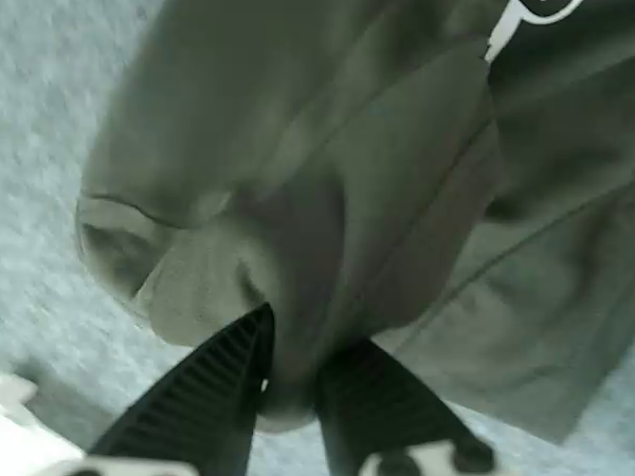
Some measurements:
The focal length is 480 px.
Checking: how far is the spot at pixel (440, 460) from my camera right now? about 3 inches
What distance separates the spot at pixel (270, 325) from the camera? about 5 inches
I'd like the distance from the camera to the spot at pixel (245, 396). about 4 inches
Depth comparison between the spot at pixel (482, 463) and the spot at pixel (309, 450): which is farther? the spot at pixel (309, 450)
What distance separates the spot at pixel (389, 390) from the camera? about 4 inches
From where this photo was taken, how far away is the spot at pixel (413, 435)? about 3 inches
